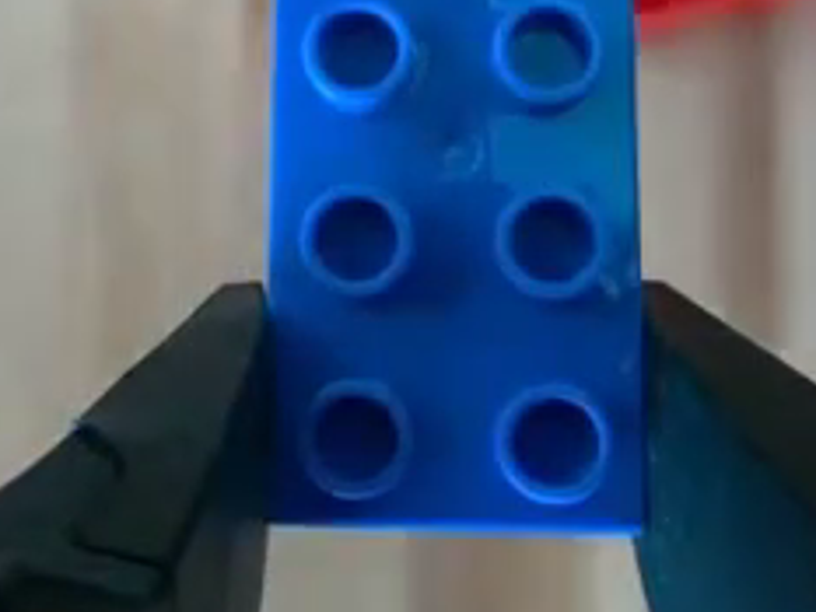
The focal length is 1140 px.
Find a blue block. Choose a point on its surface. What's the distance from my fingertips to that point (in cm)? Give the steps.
Where the fingertips would meet: pixel (445, 347), depth ≈ 11.0 cm
Blue block: pixel (453, 92), depth ≈ 9.7 cm
Forward = object depth - fingertip depth = 9.7 - 11.0 = -1.3 cm
Right of the fingertips ≈ 0.0 cm
Down from the fingertips ≈ -2.4 cm
Straight-line distance = √(forward² + right² + down²) = √((-1.3)² + 0.0² + (-2.4)²) = 2.7 cm
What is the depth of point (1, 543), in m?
0.061
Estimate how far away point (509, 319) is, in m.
0.094
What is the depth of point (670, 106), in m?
0.276
